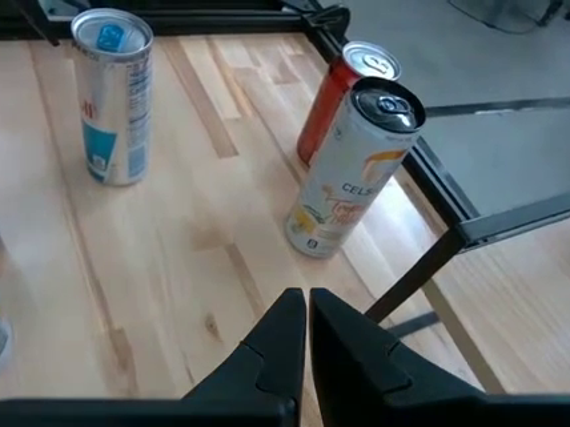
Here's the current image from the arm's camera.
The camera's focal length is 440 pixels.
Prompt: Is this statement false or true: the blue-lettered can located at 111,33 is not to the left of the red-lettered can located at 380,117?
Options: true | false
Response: false

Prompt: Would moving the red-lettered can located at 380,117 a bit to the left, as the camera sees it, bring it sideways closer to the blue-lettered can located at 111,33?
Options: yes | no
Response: yes

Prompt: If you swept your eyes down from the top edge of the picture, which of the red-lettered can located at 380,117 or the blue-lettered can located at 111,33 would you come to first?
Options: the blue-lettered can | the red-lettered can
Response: the blue-lettered can

